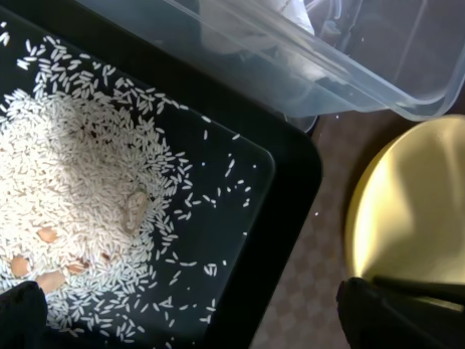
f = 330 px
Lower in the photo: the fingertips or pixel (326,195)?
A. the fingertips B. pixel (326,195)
A. the fingertips
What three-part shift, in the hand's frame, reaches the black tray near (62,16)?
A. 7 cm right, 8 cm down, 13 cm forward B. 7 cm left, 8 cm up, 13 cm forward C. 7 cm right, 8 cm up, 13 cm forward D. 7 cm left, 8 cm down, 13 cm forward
B. 7 cm left, 8 cm up, 13 cm forward
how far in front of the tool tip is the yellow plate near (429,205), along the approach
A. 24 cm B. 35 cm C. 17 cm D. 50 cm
C. 17 cm
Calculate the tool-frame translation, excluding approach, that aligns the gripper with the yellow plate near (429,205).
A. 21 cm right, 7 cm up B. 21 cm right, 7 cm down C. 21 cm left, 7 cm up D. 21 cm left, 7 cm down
B. 21 cm right, 7 cm down
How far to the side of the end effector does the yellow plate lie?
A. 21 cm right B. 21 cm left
A. 21 cm right
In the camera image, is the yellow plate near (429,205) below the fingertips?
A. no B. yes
A. no
